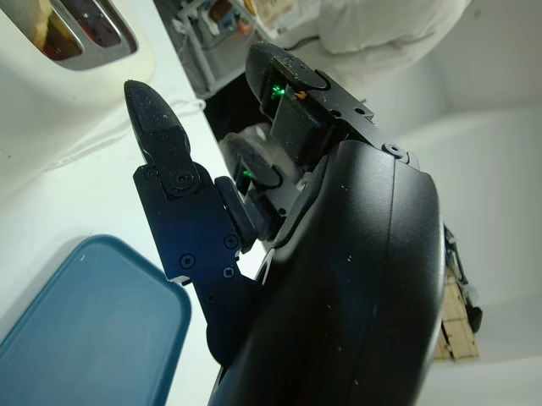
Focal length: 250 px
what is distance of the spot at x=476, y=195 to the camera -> Roughly 267.9 cm
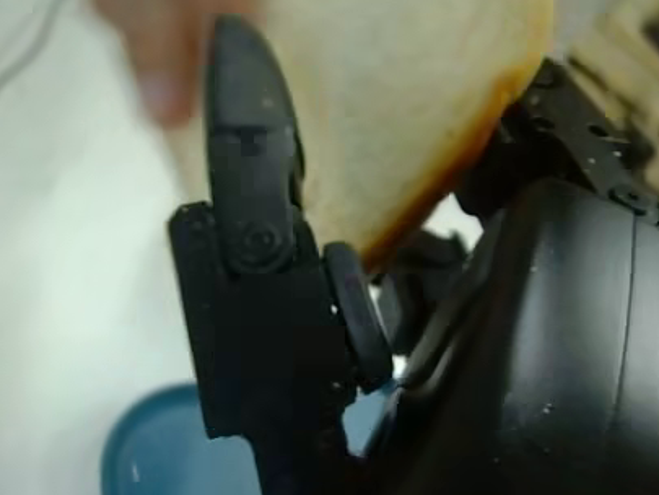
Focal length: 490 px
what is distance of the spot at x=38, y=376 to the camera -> Roughly 21.0 cm
